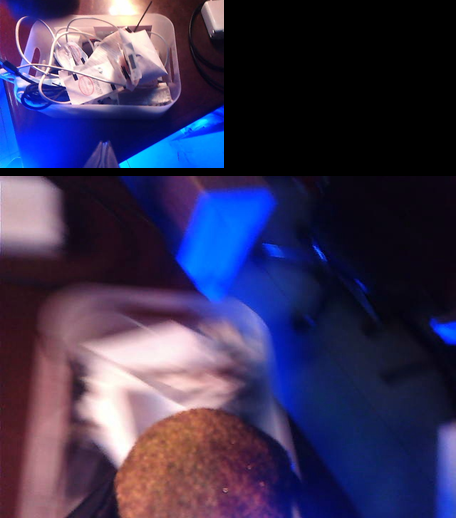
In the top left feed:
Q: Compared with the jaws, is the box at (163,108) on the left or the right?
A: right
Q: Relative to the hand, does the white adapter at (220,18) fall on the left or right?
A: right
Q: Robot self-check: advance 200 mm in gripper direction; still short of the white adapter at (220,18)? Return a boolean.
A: true
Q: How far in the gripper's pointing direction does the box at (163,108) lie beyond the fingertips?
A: about 106 mm
